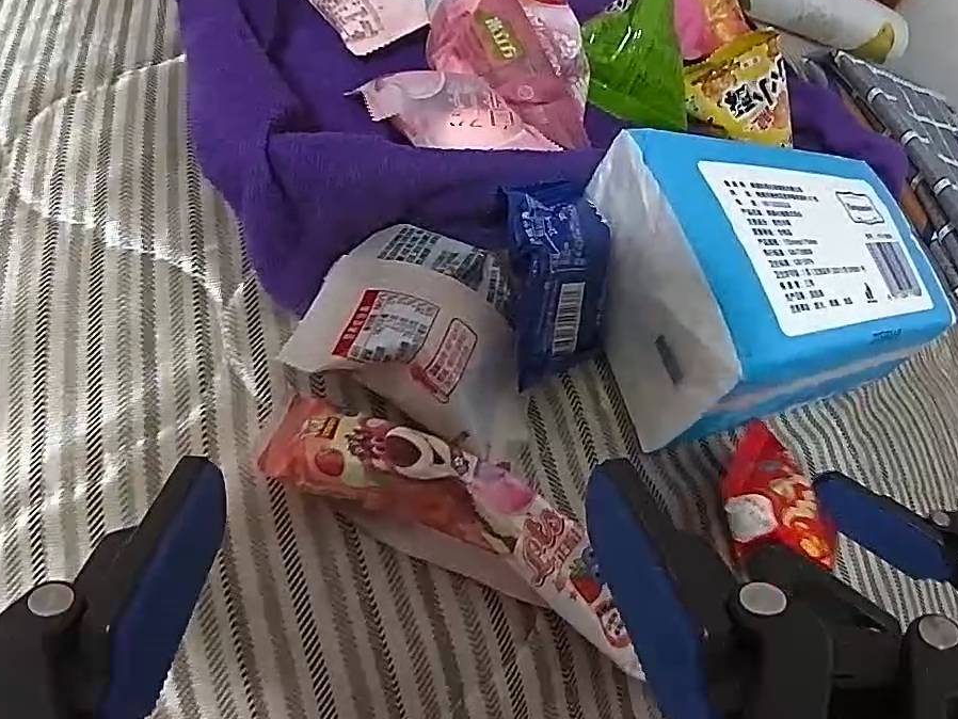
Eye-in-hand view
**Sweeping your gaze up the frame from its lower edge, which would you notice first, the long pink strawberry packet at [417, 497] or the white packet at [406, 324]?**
the long pink strawberry packet

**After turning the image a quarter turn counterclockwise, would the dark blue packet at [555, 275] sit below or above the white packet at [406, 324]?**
above

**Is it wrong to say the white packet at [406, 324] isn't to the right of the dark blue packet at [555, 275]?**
no

